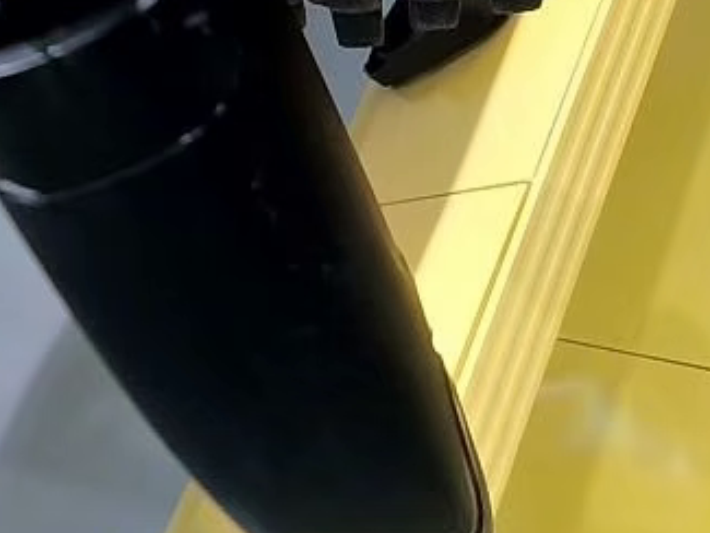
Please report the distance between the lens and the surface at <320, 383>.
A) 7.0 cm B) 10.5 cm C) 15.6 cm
A)
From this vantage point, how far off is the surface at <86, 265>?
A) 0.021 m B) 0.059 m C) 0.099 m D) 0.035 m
B)
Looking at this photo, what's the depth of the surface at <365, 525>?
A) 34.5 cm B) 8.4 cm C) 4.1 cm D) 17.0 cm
B)
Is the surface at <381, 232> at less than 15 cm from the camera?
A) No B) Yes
B)
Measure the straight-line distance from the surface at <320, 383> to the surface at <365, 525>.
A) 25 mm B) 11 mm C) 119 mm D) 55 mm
A)
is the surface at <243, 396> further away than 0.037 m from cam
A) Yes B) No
A)
